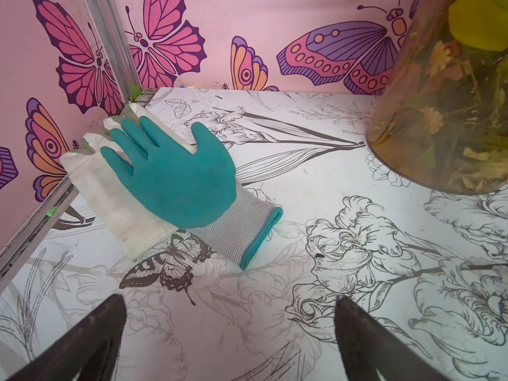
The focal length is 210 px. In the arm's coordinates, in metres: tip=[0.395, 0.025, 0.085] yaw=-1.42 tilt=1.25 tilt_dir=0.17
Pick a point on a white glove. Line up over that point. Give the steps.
White glove: at (107, 197)
Spot straight below the gripper: (234, 345)
Error right in the image ≈ -0.132 m
Error up in the image ≈ 0.119 m
Image right, in the arm's axes = (cos(yaw), sin(yaw)) = (cos(-1.42), sin(-1.42)) = (0.150, -0.989)
Image up, in the arm's axes = (-sin(yaw), cos(yaw)) = (0.989, 0.150)
Move = error right · image right + error up · image up = -0.132 · (0.150, -0.989) + 0.119 · (0.989, 0.150) = (0.098, 0.148) m
New position = tip + move = (0.395, 0.025) + (0.098, 0.148) = (0.493, 0.173) m
Distance to move = √(0.098² + 0.148²) = 0.178 m
Already lined up (within 0.02 m)? 0.178 ≥ 0.02, so no
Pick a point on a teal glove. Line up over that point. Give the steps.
Teal glove: at (173, 178)
Spot straight below the gripper: (234, 345)
Error right in the image ≈ -0.062 m
Error up in the image ≈ 0.132 m
Image right, in the arm's axes = (cos(yaw), sin(yaw)) = (cos(-1.42), sin(-1.42)) = (0.150, -0.989)
Image up, in the arm's axes = (-sin(yaw), cos(yaw)) = (0.989, 0.150)
Move = error right · image right + error up · image up = -0.062 · (0.150, -0.989) + 0.132 · (0.989, 0.150) = (0.121, 0.081) m
New position = tip + move = (0.395, 0.025) + (0.121, 0.081) = (0.516, 0.106) m
Distance to move = √(0.121² + 0.081²) = 0.146 m
Already lined up (within 0.02 m)? 0.146 ≥ 0.02, so no
